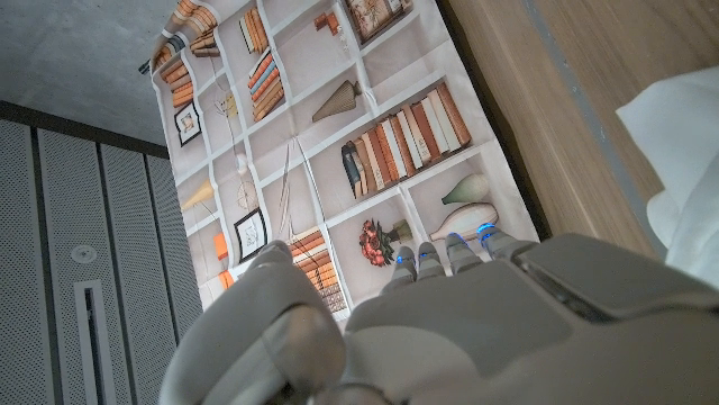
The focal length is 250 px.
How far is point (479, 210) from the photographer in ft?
1.520

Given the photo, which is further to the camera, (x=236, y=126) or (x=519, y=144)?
(x=236, y=126)

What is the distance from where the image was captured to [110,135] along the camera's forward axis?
1.281 metres

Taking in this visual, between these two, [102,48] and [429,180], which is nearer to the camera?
[429,180]

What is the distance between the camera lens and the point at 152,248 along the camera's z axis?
4.132 ft

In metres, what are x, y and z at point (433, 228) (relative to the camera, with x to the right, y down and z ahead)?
(0.143, 0.026, 0.492)

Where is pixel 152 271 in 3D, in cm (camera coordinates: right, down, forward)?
(-101.9, 25.6, 121.7)

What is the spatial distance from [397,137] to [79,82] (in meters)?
1.338

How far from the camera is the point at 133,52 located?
968 millimetres

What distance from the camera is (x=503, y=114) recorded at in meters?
0.444

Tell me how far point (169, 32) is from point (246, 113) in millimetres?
406

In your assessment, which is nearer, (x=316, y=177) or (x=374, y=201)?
(x=374, y=201)

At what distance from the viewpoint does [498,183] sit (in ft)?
1.473

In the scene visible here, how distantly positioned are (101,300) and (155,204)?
0.510 meters

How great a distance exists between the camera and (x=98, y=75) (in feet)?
3.285

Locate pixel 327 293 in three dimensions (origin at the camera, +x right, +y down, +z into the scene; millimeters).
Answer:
(-75, 163, 565)

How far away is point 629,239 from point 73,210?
5.486ft

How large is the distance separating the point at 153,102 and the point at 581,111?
163.2cm

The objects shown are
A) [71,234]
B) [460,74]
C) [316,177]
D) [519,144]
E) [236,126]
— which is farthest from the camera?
[71,234]

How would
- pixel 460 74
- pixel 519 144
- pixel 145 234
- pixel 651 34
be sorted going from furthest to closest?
pixel 145 234
pixel 460 74
pixel 519 144
pixel 651 34

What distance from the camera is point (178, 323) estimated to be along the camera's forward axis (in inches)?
47.73

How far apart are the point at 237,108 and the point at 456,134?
59.3cm

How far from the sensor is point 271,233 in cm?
62.6
